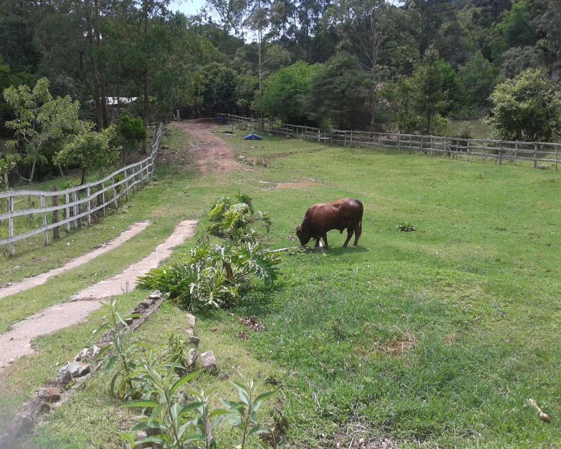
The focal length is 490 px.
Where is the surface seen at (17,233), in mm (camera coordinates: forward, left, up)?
(12625, 6715, -229)

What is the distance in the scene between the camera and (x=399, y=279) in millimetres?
8664

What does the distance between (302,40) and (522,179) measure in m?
60.7

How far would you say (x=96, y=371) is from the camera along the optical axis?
183 inches

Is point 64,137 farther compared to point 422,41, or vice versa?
point 422,41

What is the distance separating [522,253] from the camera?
11.3 metres

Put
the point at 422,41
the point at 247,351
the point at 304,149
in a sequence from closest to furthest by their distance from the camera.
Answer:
1. the point at 247,351
2. the point at 304,149
3. the point at 422,41

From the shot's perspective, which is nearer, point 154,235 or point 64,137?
point 154,235

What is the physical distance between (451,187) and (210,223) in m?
11.4

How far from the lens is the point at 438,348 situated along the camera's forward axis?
609 cm

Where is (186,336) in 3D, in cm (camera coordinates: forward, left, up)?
(577, 109, -130)

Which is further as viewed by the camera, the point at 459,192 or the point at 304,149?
the point at 304,149

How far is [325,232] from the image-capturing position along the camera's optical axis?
11.9m

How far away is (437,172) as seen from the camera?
25062 mm

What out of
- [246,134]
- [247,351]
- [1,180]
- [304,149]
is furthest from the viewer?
[246,134]

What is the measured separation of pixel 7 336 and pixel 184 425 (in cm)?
393

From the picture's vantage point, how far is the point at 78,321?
21.1 feet

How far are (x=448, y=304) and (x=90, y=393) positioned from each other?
525cm

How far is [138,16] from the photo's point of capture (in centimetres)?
3050

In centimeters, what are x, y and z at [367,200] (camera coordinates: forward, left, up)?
(1972, -345, 97)

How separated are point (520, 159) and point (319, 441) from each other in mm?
24969

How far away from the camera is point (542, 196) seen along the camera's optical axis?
18.6 meters

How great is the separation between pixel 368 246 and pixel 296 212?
5.87 metres
